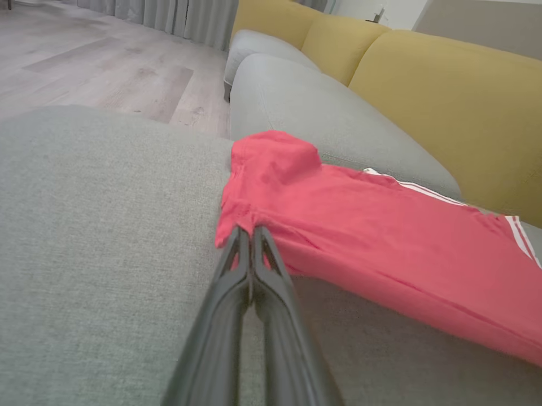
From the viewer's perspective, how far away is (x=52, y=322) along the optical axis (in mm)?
131

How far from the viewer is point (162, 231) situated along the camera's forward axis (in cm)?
20.3

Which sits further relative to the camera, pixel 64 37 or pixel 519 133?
pixel 64 37

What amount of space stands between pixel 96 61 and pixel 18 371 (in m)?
1.956

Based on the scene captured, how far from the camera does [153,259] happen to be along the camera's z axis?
181mm

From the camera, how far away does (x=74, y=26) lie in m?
2.059

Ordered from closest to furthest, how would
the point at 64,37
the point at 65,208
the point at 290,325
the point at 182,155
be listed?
the point at 290,325
the point at 65,208
the point at 182,155
the point at 64,37

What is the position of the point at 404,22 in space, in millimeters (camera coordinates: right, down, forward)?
(819, -1114, 1762)

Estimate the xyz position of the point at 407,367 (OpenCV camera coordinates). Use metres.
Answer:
(0.091, 0.110, 0.183)

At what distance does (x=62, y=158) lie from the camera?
0.790 ft

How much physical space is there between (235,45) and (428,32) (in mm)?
1099

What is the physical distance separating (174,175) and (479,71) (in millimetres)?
978

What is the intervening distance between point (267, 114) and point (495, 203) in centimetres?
61.4

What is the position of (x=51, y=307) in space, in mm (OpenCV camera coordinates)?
(-120, 57, 136)

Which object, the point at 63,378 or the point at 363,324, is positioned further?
the point at 363,324

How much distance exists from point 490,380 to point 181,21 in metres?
3.758

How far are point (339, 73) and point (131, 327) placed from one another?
5.986ft

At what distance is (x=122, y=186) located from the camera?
0.757 feet

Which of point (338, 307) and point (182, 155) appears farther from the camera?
point (182, 155)

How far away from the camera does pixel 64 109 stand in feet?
1.108

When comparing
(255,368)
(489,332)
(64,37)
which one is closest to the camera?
(255,368)

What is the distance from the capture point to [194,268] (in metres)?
0.186

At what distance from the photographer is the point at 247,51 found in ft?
5.278
